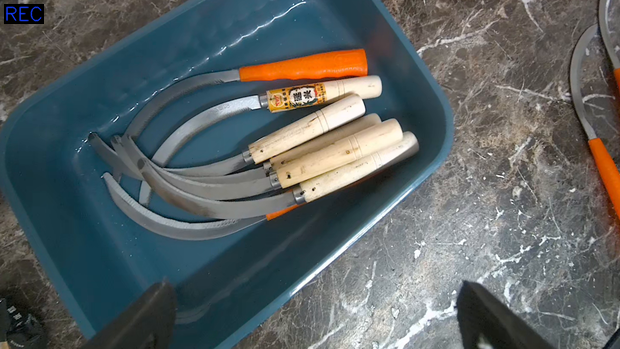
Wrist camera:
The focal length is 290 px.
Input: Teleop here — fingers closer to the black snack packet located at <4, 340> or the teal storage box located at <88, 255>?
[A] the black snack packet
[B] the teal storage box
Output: [B] the teal storage box
